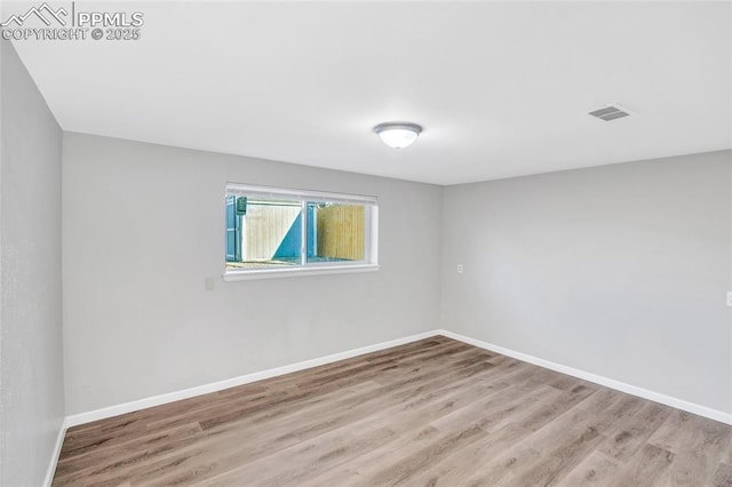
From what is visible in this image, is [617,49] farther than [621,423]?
No

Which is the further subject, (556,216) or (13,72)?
(556,216)

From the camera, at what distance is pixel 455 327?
204 inches

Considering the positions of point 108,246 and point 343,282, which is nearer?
point 108,246

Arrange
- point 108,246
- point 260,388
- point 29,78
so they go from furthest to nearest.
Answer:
point 260,388 → point 108,246 → point 29,78

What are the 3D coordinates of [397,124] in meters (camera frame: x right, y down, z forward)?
(0.21, -0.80, 2.42)

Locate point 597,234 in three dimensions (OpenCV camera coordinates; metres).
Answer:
(2.39, -0.09, 3.73)

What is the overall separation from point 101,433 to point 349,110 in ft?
9.57

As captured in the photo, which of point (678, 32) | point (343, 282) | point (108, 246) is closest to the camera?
point (678, 32)

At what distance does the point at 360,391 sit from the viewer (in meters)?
3.45

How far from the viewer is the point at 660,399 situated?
3.32 m

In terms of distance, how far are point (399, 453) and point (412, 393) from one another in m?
0.95

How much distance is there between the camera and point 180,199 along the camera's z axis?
3168 mm

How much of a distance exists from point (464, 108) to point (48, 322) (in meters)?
2.83

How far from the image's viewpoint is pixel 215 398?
10.7 ft

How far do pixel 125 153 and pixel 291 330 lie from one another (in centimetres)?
222

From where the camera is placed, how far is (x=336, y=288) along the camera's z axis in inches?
167

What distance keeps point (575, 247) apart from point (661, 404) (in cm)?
160

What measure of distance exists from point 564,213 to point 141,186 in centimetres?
418

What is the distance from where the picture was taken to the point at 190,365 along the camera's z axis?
10.7ft

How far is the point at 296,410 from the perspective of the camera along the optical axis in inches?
121

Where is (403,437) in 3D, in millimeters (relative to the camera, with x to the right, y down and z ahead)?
(277, 1446, 2693)

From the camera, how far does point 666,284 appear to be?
329 centimetres
